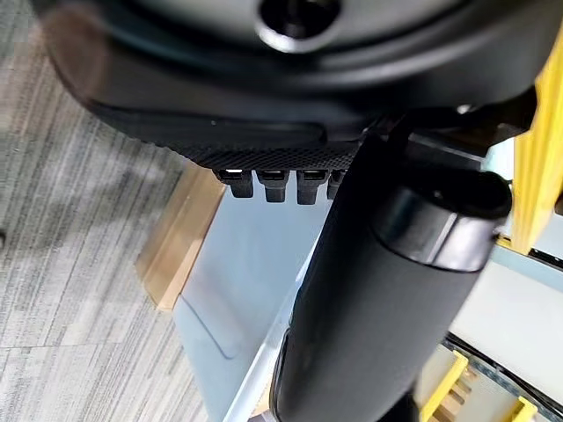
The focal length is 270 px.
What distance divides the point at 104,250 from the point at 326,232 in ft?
2.260

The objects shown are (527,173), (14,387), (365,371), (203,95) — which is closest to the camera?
(203,95)

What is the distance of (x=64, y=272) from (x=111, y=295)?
118 mm

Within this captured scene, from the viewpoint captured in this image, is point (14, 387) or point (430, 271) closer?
point (430, 271)

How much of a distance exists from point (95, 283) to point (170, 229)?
0.214m

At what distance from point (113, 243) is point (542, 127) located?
31.04 inches

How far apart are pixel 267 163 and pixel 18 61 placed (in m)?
0.574

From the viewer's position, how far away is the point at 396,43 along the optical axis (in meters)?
0.043

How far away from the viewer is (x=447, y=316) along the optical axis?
6.9cm

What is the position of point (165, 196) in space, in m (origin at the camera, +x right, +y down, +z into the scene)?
(-0.309, -0.059, 0.636)

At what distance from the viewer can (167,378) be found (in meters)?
0.877

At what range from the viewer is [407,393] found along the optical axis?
90 mm

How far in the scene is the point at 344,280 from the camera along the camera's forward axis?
6.9 cm

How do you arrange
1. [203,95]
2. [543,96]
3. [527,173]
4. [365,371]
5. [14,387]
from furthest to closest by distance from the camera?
1. [14,387]
2. [527,173]
3. [543,96]
4. [365,371]
5. [203,95]

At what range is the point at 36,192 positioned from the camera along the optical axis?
48.8 cm

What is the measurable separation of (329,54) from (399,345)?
0.234ft

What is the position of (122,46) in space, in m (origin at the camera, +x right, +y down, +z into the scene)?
(-0.029, -0.029, 0.045)

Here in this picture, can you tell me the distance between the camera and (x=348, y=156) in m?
0.086

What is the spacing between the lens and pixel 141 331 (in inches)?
29.35

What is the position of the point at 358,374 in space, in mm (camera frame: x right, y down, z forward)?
(19, 46, 79)

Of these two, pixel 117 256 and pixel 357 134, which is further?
pixel 117 256

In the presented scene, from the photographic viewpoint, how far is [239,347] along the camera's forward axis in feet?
1.345

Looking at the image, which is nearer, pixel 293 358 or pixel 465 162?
pixel 465 162
